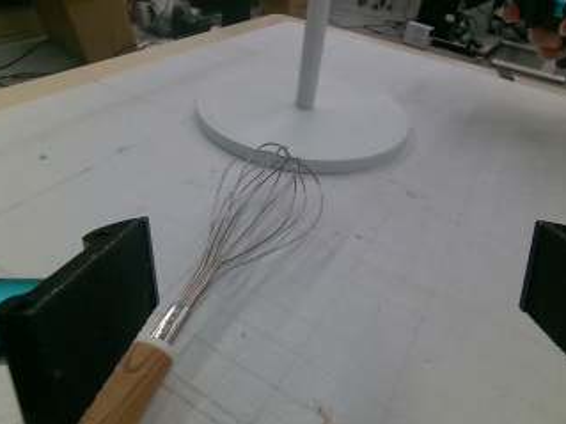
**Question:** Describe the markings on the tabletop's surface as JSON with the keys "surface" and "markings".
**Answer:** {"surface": "tabletop", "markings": "faint grid-like lines and scuffs"}

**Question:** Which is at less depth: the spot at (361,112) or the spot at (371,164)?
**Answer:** The spot at (371,164)

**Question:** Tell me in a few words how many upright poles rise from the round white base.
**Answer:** Just one.

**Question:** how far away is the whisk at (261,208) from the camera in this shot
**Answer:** Roughly 10.9 inches

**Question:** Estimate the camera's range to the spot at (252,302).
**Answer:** Roughly 8.4 inches

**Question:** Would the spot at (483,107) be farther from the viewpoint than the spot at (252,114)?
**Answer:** Yes

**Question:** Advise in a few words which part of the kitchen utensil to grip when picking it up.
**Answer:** Grip it by the handle.

